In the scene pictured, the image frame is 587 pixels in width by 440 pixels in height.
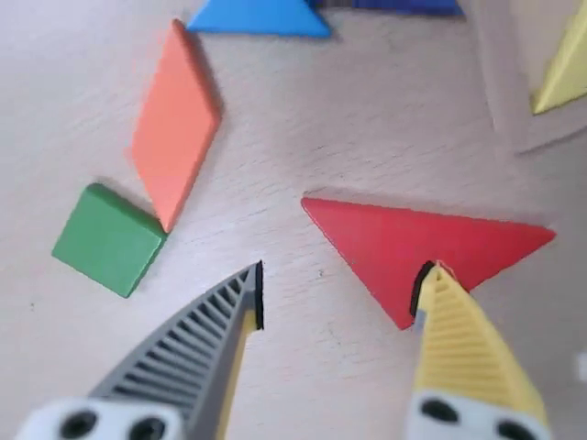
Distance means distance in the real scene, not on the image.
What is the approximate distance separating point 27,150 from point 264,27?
3.97 inches

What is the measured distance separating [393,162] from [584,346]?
0.389 feet

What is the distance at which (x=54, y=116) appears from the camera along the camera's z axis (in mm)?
154

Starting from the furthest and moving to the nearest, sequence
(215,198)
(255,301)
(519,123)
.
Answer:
(215,198)
(519,123)
(255,301)

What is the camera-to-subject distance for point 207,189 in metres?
0.161

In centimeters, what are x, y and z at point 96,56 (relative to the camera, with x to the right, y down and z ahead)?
(-6.5, -5.5, 14.6)

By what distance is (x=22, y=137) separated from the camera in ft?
0.516

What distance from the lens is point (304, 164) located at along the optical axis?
6.12 inches

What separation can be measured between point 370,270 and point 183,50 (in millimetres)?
104

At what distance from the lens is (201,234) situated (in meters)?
0.168

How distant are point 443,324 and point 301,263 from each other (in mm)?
75

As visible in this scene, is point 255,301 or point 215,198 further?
point 215,198

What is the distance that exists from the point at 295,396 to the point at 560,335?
4.62 inches

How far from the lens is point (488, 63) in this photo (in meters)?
0.135

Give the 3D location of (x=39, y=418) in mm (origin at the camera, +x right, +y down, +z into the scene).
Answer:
(-40, 34, 69)

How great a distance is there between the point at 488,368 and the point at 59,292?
0.549 ft

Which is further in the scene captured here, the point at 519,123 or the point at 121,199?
the point at 121,199

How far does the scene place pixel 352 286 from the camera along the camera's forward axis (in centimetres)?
17.3

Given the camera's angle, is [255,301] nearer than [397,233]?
Yes

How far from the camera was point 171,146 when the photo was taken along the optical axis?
5.83 inches

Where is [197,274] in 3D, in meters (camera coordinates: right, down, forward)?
(-0.036, 0.025, 0.174)

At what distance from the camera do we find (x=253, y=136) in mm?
153

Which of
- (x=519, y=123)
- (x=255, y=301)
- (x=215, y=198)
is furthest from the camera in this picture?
(x=215, y=198)
